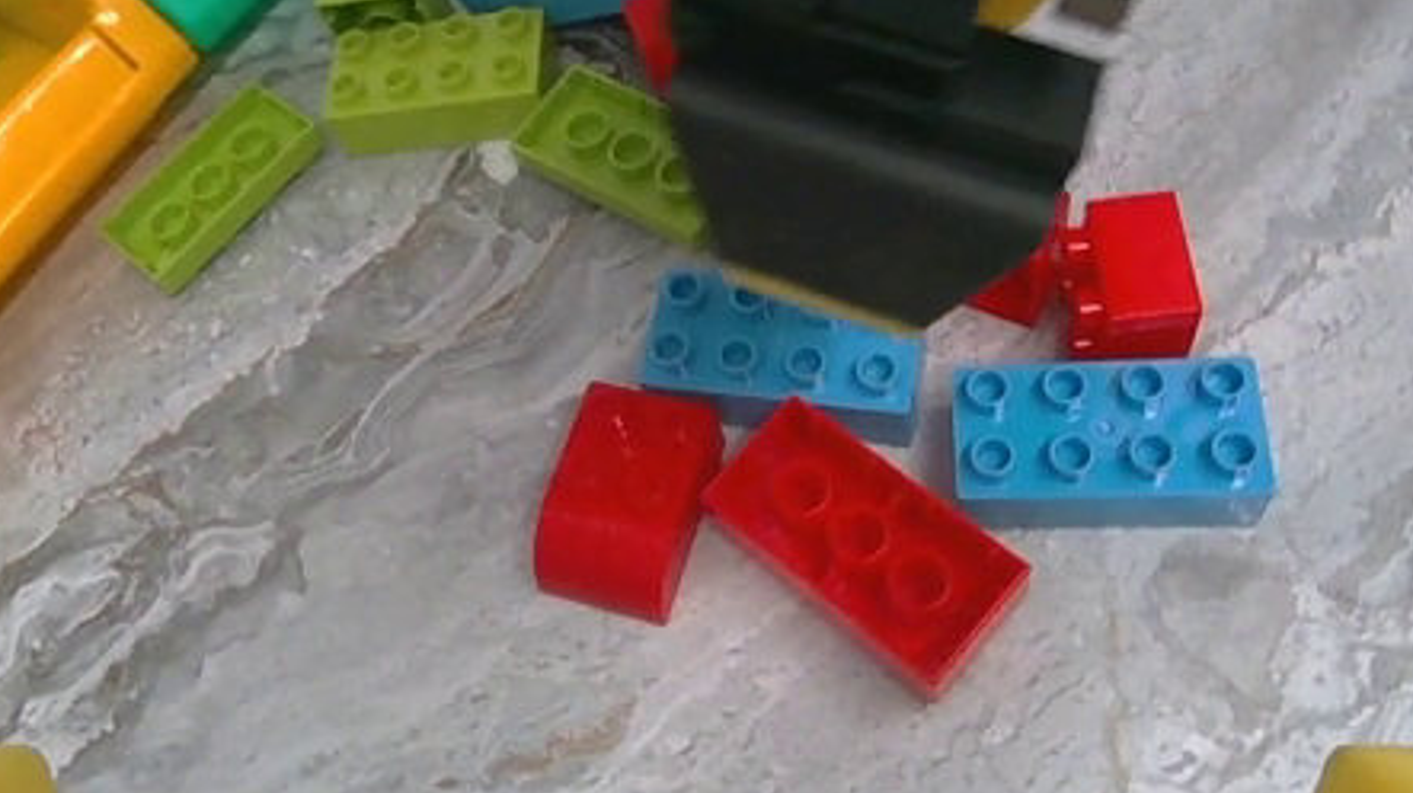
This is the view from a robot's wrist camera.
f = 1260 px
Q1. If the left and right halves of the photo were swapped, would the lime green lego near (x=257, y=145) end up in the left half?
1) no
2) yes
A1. 1) no

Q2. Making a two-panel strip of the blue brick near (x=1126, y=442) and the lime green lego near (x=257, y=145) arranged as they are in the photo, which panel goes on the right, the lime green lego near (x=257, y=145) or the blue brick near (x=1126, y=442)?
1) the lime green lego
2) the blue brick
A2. 2) the blue brick

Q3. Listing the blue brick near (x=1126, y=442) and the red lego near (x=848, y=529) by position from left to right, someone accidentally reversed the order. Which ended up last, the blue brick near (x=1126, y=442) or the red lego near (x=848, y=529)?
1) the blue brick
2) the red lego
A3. 2) the red lego

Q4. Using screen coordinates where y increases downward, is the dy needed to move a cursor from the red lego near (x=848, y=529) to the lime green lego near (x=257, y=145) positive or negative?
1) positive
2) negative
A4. 2) negative

